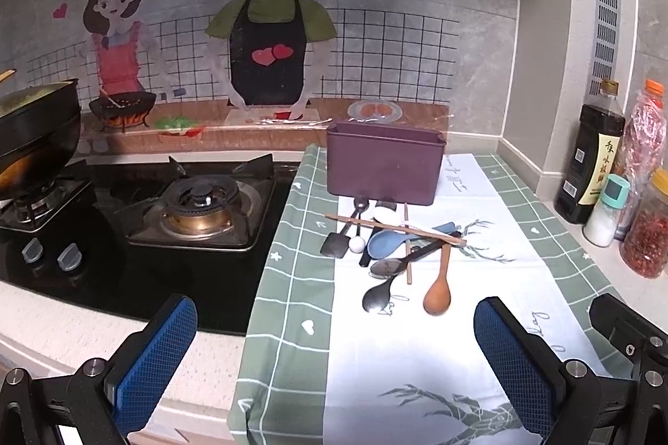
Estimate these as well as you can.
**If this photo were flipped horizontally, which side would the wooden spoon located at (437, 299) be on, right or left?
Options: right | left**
left

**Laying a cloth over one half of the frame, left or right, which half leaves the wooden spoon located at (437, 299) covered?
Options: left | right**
right

